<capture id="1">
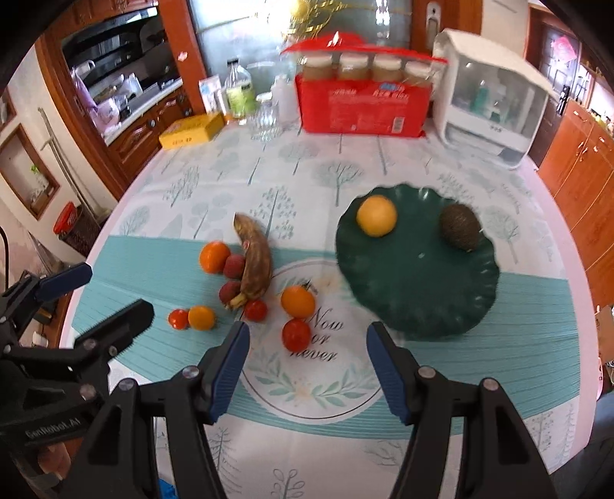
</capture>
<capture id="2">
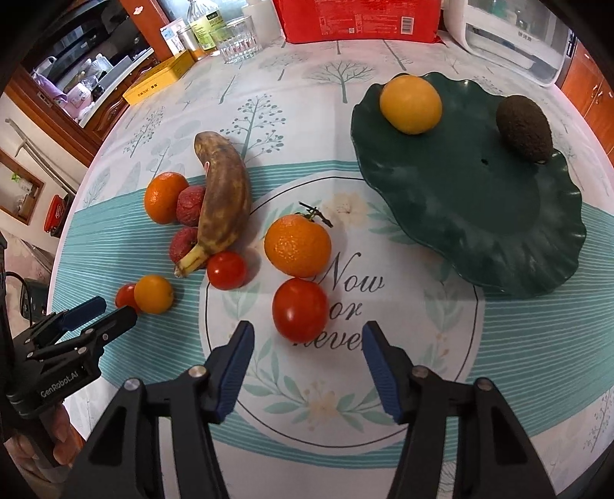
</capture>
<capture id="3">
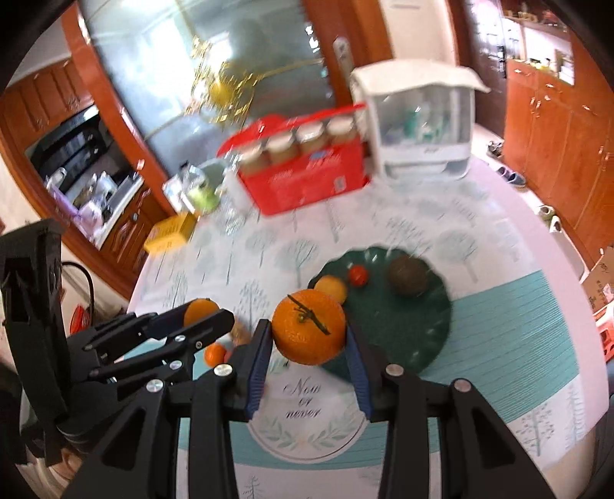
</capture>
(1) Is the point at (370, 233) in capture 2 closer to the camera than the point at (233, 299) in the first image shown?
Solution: yes
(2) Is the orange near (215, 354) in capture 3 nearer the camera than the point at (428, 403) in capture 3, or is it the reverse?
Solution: the point at (428, 403) in capture 3
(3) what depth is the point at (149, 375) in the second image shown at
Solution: approx. 15.6 centimeters
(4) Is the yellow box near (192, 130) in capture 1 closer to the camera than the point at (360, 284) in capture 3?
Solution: no
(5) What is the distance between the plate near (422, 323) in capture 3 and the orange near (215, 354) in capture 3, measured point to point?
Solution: approx. 34.1 centimeters
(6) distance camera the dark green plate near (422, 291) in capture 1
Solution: approx. 27.0 centimeters
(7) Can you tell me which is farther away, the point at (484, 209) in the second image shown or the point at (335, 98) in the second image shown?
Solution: the point at (335, 98) in the second image shown
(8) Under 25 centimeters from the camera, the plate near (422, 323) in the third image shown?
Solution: no
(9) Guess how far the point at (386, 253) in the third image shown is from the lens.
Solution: approx. 40.2 centimeters
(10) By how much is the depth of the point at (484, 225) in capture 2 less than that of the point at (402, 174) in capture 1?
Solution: 25.9 centimeters
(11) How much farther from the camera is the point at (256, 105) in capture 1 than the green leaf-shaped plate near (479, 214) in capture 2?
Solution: 38.6 centimeters
